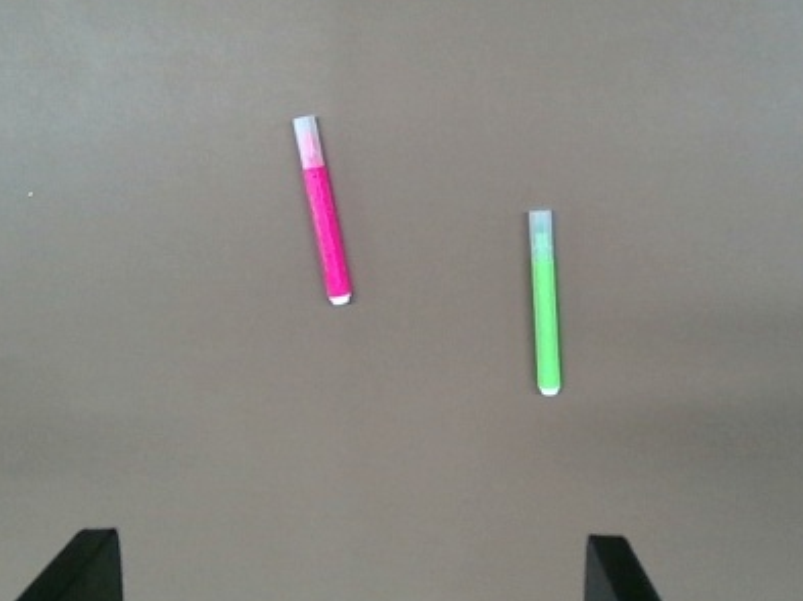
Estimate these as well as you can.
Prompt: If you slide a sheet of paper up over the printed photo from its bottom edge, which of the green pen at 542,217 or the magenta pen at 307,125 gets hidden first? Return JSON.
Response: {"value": "the green pen"}

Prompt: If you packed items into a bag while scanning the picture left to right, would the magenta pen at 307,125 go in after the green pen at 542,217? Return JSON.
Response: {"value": "no"}

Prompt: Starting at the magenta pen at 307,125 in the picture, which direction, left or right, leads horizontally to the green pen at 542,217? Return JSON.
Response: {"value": "right"}

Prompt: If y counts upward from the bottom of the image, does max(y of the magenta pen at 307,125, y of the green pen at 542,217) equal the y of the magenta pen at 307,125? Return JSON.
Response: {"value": "yes"}

